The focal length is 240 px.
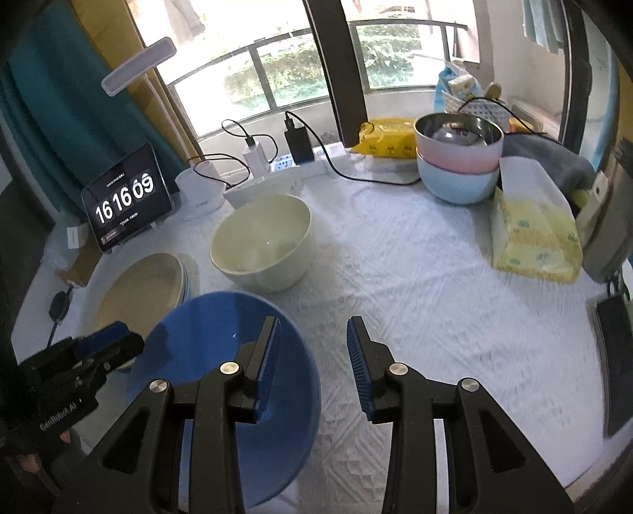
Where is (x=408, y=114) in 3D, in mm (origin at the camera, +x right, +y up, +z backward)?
(776, 1175, -1619)

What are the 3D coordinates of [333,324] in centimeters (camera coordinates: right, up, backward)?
(2.0, -6.5, -23.4)

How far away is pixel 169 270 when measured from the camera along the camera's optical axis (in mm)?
319

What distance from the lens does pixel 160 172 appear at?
1.418ft

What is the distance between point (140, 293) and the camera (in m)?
0.319

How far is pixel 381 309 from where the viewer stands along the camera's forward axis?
0.230 meters

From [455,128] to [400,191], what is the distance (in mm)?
129

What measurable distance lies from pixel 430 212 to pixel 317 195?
17.6 centimetres

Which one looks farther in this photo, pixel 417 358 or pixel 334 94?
pixel 334 94

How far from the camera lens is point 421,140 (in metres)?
0.243

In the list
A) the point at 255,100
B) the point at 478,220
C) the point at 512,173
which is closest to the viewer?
the point at 512,173

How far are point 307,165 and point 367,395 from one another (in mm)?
399

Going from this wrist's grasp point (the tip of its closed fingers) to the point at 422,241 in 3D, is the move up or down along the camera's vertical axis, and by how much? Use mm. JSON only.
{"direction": "up", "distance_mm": 56}

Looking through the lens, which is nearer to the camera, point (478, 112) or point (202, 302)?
point (202, 302)

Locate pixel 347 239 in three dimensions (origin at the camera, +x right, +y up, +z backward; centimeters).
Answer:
(4.4, 2.4, -30.3)

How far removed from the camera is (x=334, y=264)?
0.929 ft

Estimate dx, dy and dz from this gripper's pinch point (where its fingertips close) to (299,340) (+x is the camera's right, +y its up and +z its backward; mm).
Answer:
(-9, -15, -18)

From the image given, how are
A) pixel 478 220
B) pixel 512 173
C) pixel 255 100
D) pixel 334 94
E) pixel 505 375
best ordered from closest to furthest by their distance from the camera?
pixel 505 375 < pixel 512 173 < pixel 478 220 < pixel 334 94 < pixel 255 100

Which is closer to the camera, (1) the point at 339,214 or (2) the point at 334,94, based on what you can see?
(1) the point at 339,214

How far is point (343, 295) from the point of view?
253mm

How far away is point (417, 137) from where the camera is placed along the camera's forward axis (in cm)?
25.1

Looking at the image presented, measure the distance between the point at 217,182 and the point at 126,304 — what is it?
28.9 cm

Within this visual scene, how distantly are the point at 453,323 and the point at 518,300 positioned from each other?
8.2 cm

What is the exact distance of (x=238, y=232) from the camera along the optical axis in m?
0.294

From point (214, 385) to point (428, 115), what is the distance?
365mm

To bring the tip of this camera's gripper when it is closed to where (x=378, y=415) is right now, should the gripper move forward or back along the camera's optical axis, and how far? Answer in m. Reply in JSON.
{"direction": "back", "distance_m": 0.063}

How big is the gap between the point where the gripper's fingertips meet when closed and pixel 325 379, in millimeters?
102
